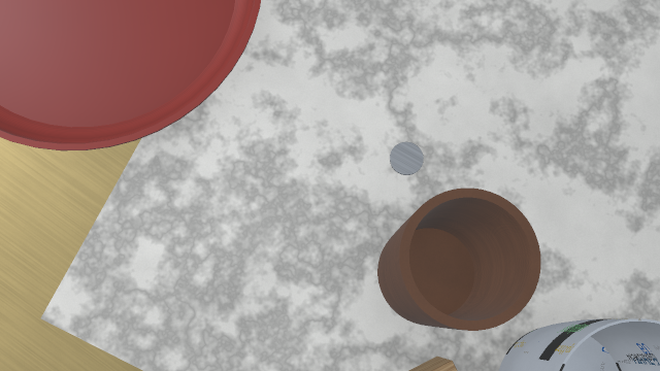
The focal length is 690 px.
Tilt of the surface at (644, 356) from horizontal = 87 deg
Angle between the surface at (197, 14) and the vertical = 90 deg
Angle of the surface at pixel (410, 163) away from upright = 90 deg
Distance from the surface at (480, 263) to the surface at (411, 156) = 0.084 meters
